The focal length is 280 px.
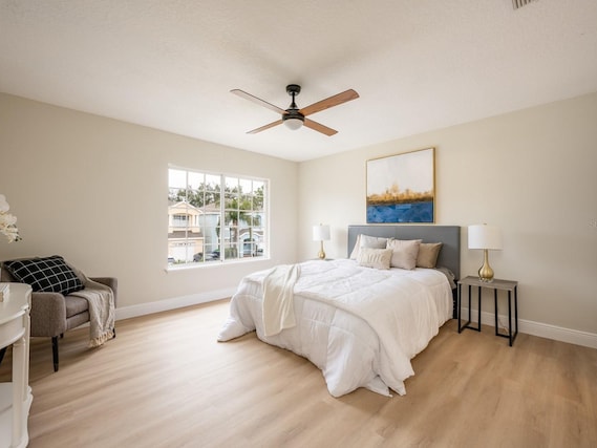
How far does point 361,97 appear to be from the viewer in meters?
2.88

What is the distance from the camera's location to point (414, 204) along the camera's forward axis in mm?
4055

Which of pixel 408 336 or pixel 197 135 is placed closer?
pixel 408 336

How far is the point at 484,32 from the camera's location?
6.32 ft

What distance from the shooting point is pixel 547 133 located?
10.1ft

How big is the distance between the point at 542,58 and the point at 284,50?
2.04 metres

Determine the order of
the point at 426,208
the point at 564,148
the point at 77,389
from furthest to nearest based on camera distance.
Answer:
the point at 426,208 > the point at 564,148 > the point at 77,389

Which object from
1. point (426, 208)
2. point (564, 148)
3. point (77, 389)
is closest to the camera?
point (77, 389)

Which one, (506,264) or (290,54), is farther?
(506,264)

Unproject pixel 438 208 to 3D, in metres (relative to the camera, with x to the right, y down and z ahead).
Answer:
(1.92, -0.22, 3.87)

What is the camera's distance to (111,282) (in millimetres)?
3008

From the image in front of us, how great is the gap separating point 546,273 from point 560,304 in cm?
34

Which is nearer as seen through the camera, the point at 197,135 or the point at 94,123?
the point at 94,123

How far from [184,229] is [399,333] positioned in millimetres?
3337

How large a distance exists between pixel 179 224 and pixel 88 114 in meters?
1.74

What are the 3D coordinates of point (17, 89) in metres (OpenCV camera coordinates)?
(-2.79, -1.33, 2.70)

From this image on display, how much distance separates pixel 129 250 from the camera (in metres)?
3.60

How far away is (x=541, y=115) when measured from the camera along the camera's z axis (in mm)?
3106

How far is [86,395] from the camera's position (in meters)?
1.98

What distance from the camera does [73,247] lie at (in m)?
3.18

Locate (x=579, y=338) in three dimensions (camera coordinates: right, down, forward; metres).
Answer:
(2.87, 1.17, 2.89)

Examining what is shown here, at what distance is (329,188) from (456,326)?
2947 mm

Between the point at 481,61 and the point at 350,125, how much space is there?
63.4 inches
